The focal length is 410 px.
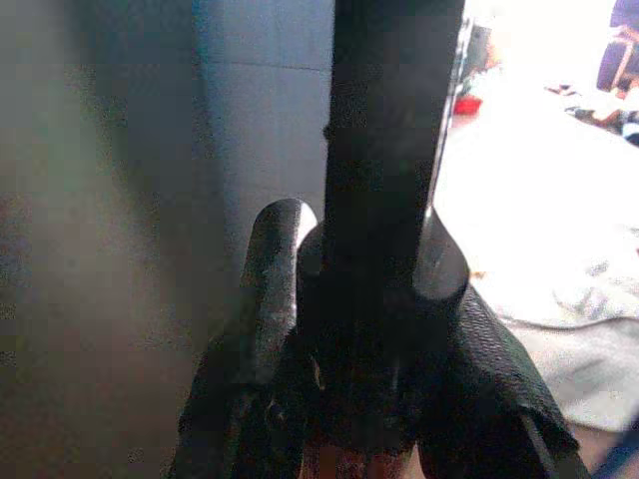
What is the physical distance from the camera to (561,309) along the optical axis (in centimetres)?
118.6

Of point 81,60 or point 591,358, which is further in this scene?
point 591,358

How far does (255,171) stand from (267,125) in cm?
9.5

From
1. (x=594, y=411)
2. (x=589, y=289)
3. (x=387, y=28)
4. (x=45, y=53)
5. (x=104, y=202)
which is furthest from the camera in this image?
(x=589, y=289)

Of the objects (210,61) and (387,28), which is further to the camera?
(210,61)

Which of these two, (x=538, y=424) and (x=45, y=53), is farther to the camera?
(x=45, y=53)

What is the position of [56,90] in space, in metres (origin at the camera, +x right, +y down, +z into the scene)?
(-0.250, -0.139, 0.378)

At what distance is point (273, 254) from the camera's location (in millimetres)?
78

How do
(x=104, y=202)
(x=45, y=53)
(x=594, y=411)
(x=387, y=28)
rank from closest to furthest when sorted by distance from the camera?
(x=387, y=28)
(x=45, y=53)
(x=104, y=202)
(x=594, y=411)

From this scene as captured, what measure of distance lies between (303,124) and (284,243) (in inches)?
25.56

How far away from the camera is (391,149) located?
0.203 feet

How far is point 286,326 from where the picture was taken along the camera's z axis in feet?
0.211

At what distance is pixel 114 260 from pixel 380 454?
0.490m

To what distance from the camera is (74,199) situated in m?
0.414

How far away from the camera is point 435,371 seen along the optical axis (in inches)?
2.38

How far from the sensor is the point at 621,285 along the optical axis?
127.8 centimetres

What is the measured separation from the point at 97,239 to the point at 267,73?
38.3cm

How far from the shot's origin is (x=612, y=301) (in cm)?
121.7

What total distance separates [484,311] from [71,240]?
45.2cm

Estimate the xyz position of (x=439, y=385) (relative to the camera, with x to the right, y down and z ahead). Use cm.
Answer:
(1.8, 2.3, 6.2)

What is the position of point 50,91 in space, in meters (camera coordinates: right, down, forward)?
(-0.251, -0.135, 0.371)

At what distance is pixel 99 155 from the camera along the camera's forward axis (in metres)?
0.439

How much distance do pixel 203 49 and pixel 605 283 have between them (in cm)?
134.3
